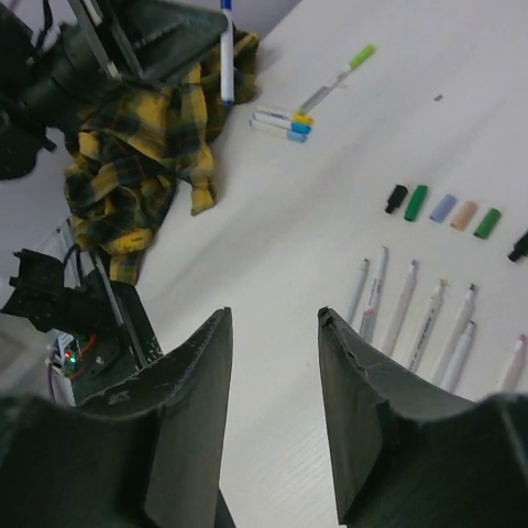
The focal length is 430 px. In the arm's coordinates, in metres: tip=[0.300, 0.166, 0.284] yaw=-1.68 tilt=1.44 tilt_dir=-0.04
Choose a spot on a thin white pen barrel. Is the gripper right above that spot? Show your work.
Thin white pen barrel: at (228, 37)
Spot straight below the gripper: (438, 431)
Offset right in the image ≈ -0.065 m
Offset up in the image ≈ 0.268 m
Image right, in the arm's axes = (cos(yaw), sin(yaw)) = (cos(-1.68), sin(-1.68)) = (-0.109, -0.994)
Image up, in the arm's axes = (-sin(yaw), cos(yaw)) = (0.994, -0.109)
Move = offset right * image right + offset up * image up = -0.065 * (-0.109, -0.994) + 0.268 * (0.994, -0.109) = (0.273, 0.035) m
Target = tip + move = (0.300, 0.166) + (0.273, 0.035) = (0.573, 0.201) m
Distance to move = sqrt(0.273^2 + 0.035^2) = 0.275 m
Lined up (within 0.02 m)? 0.275 >= 0.02, so no
